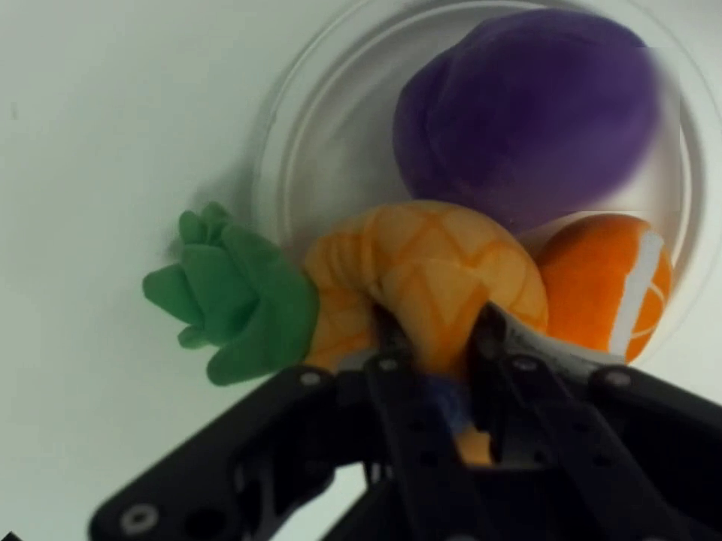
Distance of the white plate @ (340, 135) from the lens? Reply in plain English.
The depth of the white plate @ (340, 135) is 23.0 cm.

Roughly how much farther back than the purple rounded toy @ (528, 113) is the point at (146, 324)? Reply in plain English.
Along the optical axis, the point at (146, 324) is offset behind the purple rounded toy @ (528, 113) by 9.3 cm.

Can you tell how far the orange plush @ (430, 258) is from the camera? Reply in plain English.
Measured from the camera, the orange plush @ (430, 258) is 15.6 cm away.

What depth does the camera see the point at (430, 290) at? Reply in plain English.
The range from the camera to the point at (430, 290) is 14.9 cm.

How far away from the viewer does the point at (86, 284) sit? Reply in plain English.
The distance between the lens and the point at (86, 284) is 25.4 cm.

From where the camera stands, is the point at (141, 202) or the point at (595, 153) closer? Reply in plain English.
Of the point at (141, 202) and the point at (595, 153), the lower depth value goes to the point at (595, 153).

the depth at the orange ball @ (596, 273)? Reply in plain English.
From the viewpoint of this photo, the orange ball @ (596, 273) is 17.7 cm away.

What's the distance from my viewpoint to the point at (140, 354)? Reply in plain English.
Along the camera's viewing axis, the point at (140, 354) is 26.0 cm out.

